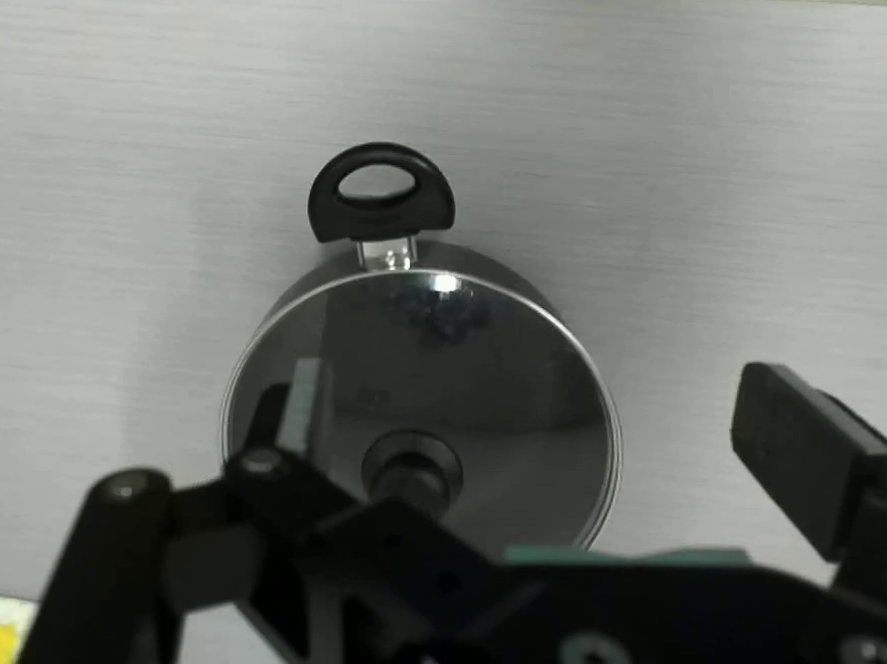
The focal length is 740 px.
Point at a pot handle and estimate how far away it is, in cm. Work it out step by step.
Location: (388, 217)
Edge pixels: (308, 199), (447, 182)
Size in pixels = √((447 − 308)² + (199 − 182)²) = 140 px
True size ≈ 7.8 cm
Distance = focal length × true size ÷ size in pixels = 740 × 7.8 ÷ 140 = 41.2 cm
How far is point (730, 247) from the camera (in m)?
0.515
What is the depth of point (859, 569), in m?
0.088
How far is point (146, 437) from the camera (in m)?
0.602
